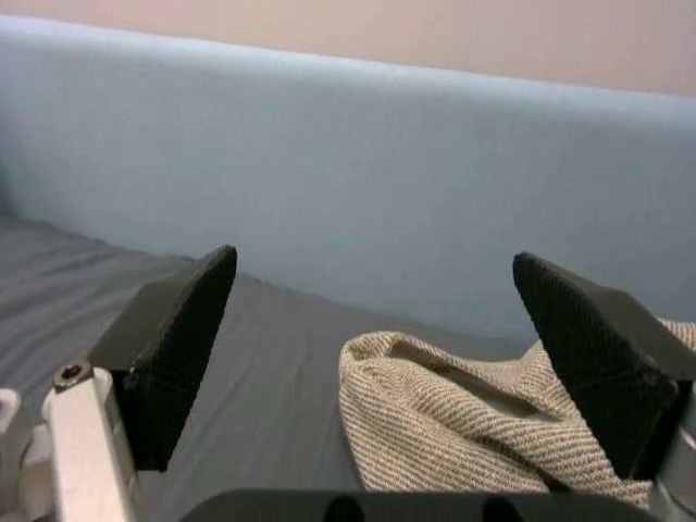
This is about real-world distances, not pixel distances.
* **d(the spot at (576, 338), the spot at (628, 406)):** 1.8cm.
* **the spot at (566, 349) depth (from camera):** 10.0cm.
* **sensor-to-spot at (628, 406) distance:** 8.0cm.
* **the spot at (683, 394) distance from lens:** 7.1cm.
